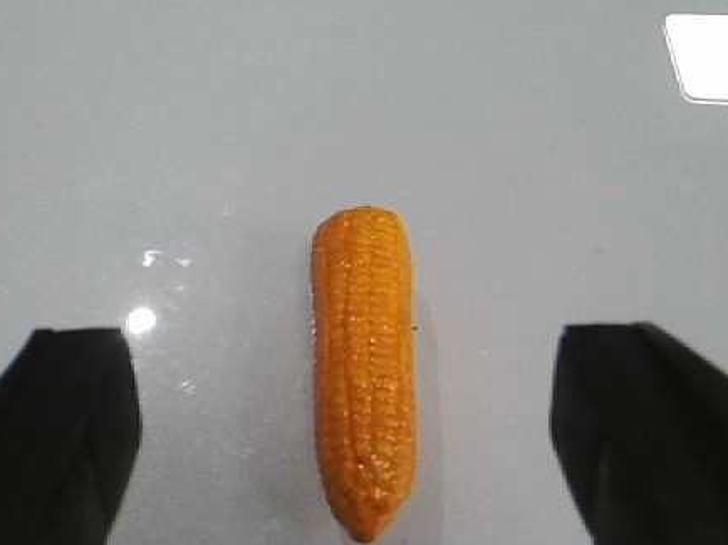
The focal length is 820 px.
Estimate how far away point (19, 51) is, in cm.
49.6
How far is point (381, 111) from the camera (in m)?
0.459
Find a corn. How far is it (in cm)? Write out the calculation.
Location: (361, 265)
Edge pixels: (360, 208), (368, 540)
Size in the image = √((368 - 360)² + (540 - 208)²) = 332 px
Real size ≈ 13.2 cm
Depth = focal length × real size / size in the image = 820 × 13.2 / 332 = 32.6 cm
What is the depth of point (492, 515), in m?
0.321
